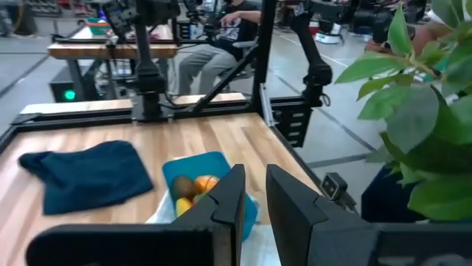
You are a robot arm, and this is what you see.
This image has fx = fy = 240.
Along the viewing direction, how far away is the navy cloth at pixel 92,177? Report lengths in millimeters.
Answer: 515 mm.
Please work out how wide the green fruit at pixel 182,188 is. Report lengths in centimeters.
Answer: 5.0 cm.
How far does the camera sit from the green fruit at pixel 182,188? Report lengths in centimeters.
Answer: 45.1 cm.
